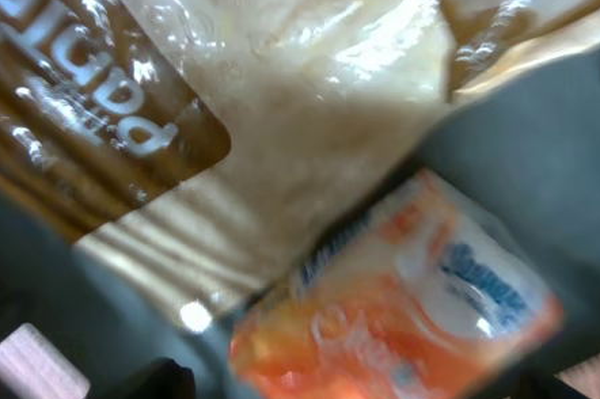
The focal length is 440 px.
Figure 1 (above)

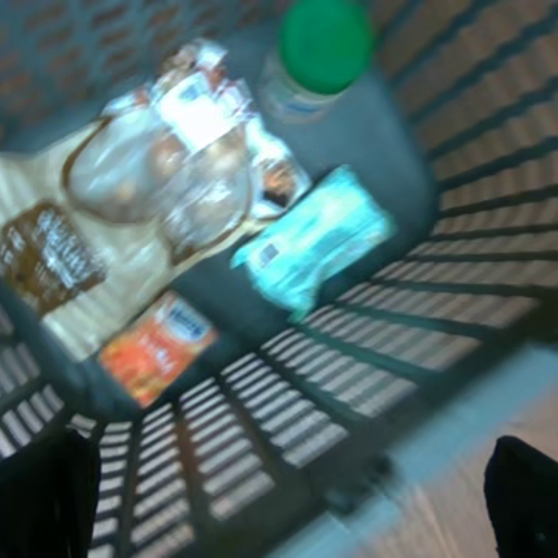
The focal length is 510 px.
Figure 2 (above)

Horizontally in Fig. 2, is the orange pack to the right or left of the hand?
left
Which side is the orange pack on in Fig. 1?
right
